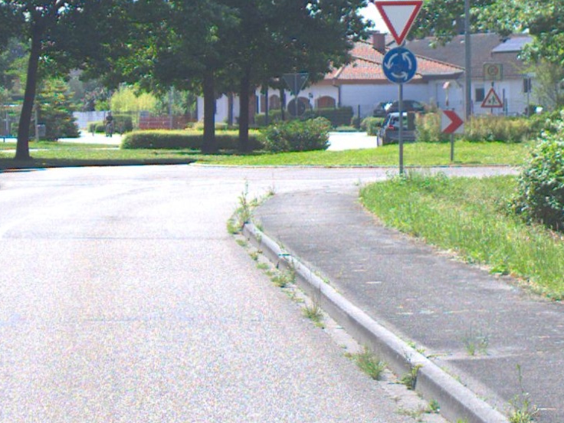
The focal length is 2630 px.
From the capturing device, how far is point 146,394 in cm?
1384

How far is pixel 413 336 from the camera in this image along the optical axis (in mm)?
16366

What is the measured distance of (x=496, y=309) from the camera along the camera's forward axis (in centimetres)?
1807

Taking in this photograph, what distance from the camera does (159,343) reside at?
1678 cm

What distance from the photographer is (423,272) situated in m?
21.9

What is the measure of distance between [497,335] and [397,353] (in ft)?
2.11

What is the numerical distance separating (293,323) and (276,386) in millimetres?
4146

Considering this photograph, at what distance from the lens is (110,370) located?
1504 cm

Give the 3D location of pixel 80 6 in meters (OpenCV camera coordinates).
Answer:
(-5.37, -5.46, 70.03)

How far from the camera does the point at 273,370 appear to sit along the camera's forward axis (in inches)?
599

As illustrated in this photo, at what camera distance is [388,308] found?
18532 millimetres

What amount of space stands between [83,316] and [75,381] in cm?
419

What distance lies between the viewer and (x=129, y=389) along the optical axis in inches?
560

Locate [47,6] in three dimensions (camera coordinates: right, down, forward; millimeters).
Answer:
(-6676, -5794, 74518)

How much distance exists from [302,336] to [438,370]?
3.21 metres

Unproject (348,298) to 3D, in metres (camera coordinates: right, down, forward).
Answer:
(0.50, 0.66, 20.00)

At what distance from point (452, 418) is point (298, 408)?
2.58 feet

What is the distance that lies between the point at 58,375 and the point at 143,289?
714 centimetres
